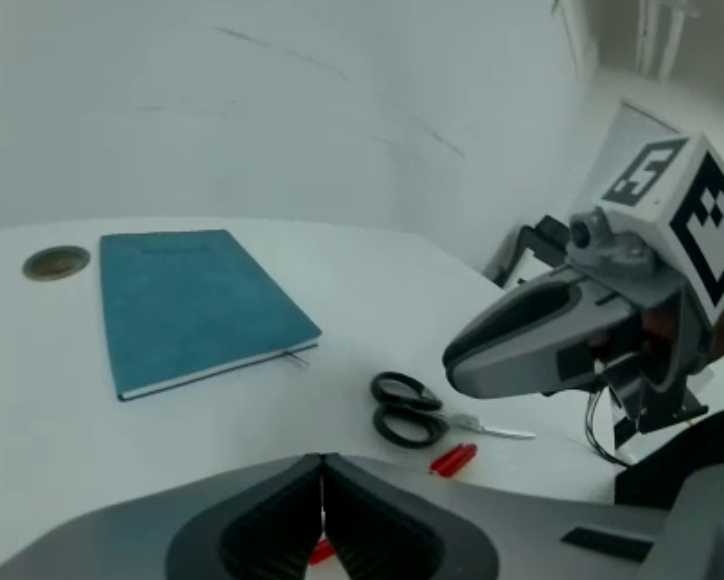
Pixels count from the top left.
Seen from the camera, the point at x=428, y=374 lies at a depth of 0.246 meters.
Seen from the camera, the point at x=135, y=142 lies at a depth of 0.364 meters.
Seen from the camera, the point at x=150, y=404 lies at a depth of 0.116 meters.
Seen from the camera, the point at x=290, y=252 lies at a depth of 0.355 meters.
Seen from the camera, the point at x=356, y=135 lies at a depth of 0.695 meters.
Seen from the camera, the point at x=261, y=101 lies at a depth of 0.488 meters.
